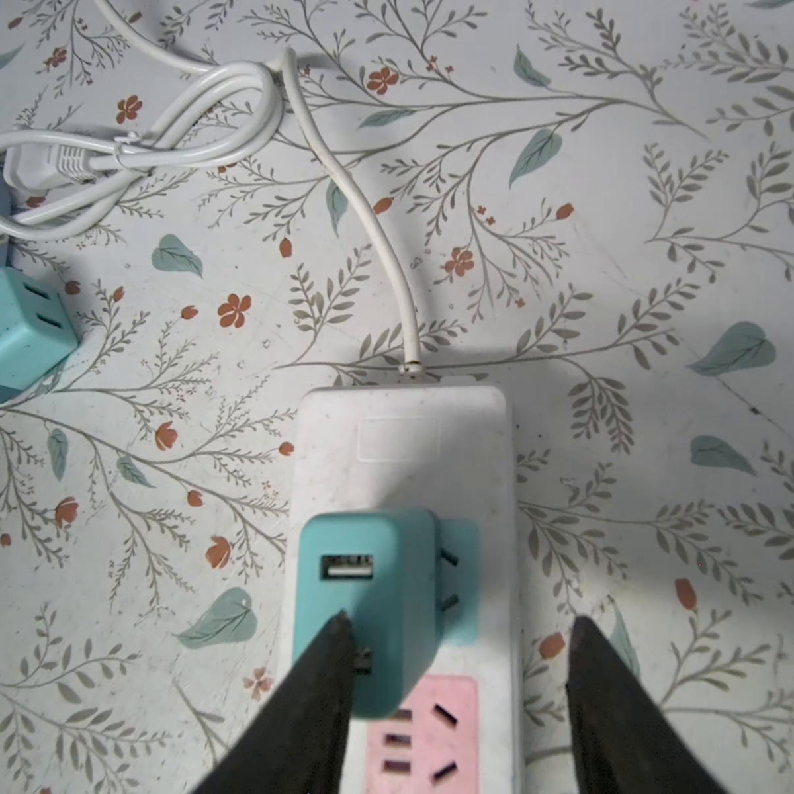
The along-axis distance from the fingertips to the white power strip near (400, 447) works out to 66 millimeters.
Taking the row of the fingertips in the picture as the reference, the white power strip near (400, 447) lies above it.
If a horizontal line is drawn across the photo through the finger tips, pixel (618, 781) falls below it.
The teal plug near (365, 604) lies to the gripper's left.
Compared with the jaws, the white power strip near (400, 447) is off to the left.
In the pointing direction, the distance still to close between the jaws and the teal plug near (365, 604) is 6 millimeters.
